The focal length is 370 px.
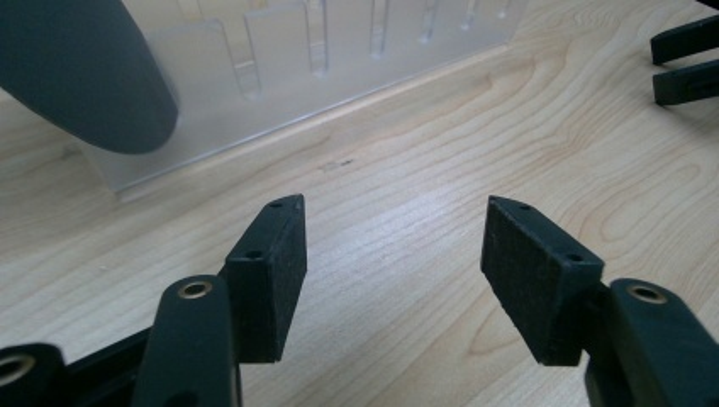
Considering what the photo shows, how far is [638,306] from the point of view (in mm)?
64

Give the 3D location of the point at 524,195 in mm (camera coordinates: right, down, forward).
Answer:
(114, -6, 253)

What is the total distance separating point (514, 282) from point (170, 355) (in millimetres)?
75

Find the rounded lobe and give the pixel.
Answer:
(80, 72)

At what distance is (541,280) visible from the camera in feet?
0.257

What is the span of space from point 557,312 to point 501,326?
5.53 inches

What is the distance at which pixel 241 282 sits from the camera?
0.244ft

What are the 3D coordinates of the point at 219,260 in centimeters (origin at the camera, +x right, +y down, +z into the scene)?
(-7.5, 3.0, 19.6)

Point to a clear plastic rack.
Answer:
[314, 77]

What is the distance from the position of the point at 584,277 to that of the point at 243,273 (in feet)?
0.221

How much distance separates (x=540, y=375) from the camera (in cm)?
18.9

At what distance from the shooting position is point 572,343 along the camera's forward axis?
0.250 ft

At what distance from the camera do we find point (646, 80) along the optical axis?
34.6cm

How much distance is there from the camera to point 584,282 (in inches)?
2.83

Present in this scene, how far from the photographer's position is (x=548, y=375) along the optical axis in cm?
19.0
